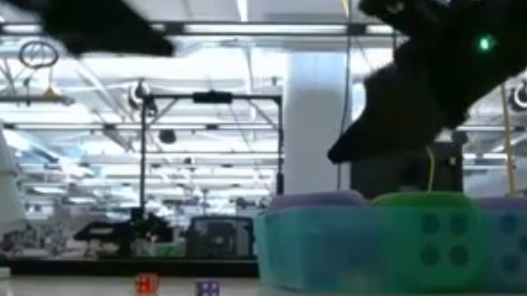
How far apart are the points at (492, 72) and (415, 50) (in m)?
0.050
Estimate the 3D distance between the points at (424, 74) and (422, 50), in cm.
1.5
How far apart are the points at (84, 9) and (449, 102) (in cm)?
25.8
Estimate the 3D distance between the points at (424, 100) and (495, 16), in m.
0.076
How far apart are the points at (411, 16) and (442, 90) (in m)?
0.052
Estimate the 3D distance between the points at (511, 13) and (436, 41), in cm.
4.8
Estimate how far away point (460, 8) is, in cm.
36.9
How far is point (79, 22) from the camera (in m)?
0.405
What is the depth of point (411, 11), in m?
0.374
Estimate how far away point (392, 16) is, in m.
0.372
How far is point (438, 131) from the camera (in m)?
0.349
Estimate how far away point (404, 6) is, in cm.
36.6
